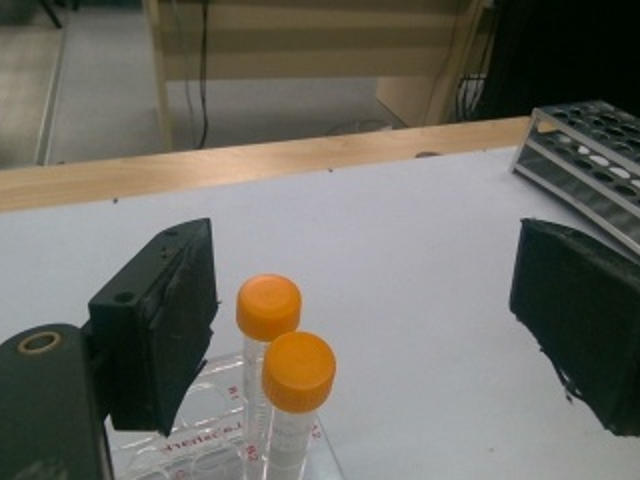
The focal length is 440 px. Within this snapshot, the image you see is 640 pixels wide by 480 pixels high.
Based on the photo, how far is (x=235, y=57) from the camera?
1427 millimetres

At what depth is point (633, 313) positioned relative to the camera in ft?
0.241

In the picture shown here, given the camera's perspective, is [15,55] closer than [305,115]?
No

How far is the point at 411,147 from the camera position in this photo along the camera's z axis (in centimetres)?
53.3

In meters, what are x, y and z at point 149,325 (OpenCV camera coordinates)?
(-0.026, 0.013, 0.066)

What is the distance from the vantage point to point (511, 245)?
374 millimetres

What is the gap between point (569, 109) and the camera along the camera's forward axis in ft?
1.434

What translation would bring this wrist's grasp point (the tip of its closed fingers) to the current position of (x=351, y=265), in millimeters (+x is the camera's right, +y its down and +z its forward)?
(14, 17, 222)

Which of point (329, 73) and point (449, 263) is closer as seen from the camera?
point (449, 263)

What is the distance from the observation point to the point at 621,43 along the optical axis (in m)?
1.047

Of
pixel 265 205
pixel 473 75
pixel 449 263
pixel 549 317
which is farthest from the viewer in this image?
pixel 473 75

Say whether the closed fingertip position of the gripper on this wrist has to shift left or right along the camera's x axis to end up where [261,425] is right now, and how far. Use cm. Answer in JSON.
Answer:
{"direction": "left", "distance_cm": 3.1}

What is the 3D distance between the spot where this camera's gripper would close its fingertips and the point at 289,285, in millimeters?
41

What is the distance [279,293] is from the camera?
14.2 cm

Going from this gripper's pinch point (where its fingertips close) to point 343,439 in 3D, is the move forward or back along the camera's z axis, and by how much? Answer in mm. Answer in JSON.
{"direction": "forward", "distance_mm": 118}

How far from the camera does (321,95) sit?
2.301m

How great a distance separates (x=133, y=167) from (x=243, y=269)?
20.1cm

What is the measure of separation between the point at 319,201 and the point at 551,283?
1.000 ft

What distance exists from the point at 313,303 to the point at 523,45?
135.0cm

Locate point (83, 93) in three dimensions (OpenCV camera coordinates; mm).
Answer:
(-1130, -701, 2056)

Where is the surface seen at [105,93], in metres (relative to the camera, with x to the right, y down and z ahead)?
(-1.038, -0.709, 2.082)

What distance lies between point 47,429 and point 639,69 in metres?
1.316

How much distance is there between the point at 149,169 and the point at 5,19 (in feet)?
10.549

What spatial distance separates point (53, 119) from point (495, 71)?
1762 millimetres

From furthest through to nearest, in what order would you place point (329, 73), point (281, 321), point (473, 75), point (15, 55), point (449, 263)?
point (15, 55) > point (473, 75) > point (329, 73) > point (449, 263) > point (281, 321)

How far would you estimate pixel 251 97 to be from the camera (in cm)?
218.3

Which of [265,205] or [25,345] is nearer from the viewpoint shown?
[25,345]
